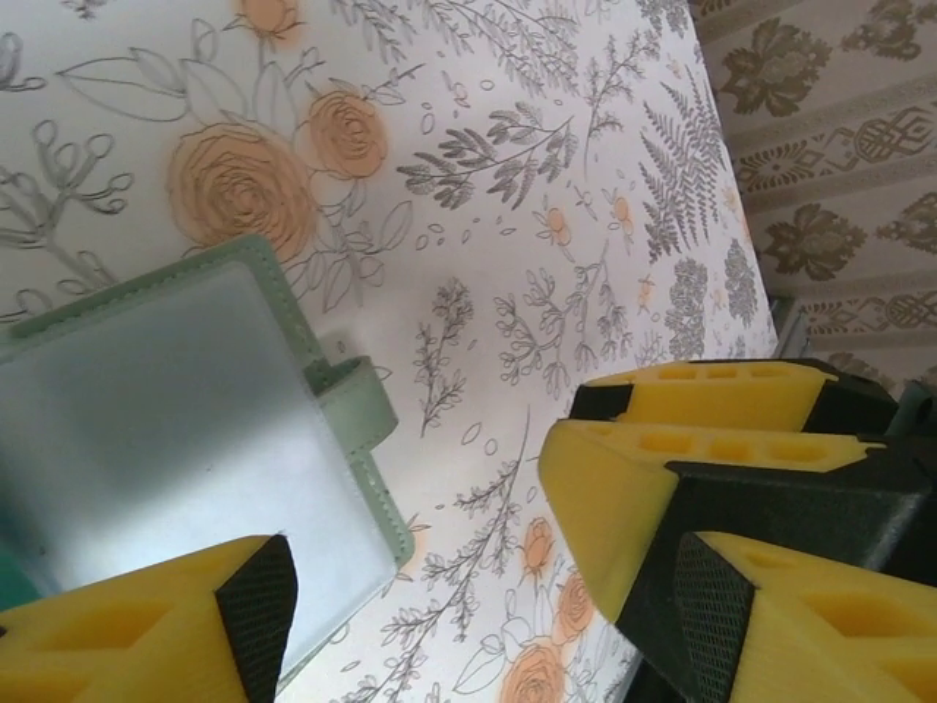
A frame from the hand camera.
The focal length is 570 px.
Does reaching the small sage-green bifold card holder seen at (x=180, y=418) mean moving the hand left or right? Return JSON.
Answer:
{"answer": "left"}
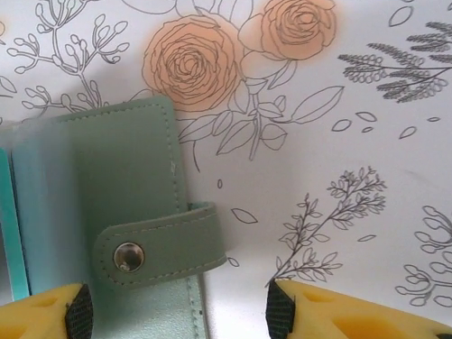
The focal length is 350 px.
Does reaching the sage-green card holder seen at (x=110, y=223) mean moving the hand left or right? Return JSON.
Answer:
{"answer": "left"}
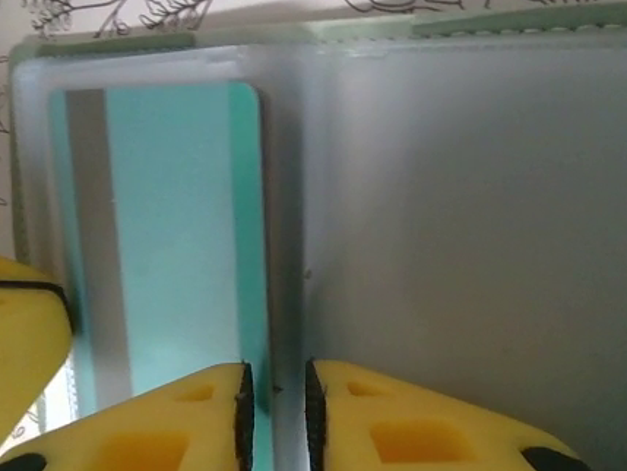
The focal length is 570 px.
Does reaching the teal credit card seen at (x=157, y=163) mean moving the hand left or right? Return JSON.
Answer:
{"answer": "left"}
